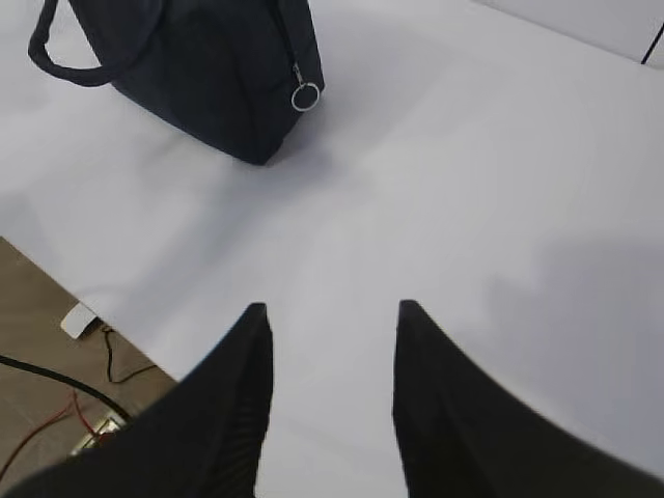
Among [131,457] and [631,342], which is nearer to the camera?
[131,457]

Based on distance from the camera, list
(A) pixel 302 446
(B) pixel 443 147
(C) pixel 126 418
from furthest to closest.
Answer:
(C) pixel 126 418
(B) pixel 443 147
(A) pixel 302 446

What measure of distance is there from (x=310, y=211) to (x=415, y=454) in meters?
0.394

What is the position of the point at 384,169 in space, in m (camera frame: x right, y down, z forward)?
(0.050, -0.061, 0.508)

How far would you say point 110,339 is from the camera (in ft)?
3.983

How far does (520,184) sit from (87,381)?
106.8cm

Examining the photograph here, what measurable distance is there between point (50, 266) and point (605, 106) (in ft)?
1.884

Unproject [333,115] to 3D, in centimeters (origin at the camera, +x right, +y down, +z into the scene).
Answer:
(-0.1, -12.5, 55.3)

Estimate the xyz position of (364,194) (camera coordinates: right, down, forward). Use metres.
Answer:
(0.029, -0.035, 0.492)

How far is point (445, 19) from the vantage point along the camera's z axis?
63.8 cm

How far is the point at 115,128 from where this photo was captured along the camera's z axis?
0.553 metres

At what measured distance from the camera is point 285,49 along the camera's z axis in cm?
44.5

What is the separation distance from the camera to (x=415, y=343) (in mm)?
97

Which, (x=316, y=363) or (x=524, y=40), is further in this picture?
(x=524, y=40)

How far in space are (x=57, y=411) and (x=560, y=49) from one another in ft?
3.866

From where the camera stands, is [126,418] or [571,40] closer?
[571,40]

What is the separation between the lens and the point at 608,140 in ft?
1.701

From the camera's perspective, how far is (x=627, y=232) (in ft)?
1.497

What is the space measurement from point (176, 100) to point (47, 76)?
0.241m

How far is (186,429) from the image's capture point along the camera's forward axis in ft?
0.234

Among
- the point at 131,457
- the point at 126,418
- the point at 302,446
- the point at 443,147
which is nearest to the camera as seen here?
the point at 131,457

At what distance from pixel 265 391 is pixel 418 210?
0.389 metres

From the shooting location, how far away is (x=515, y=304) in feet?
1.387
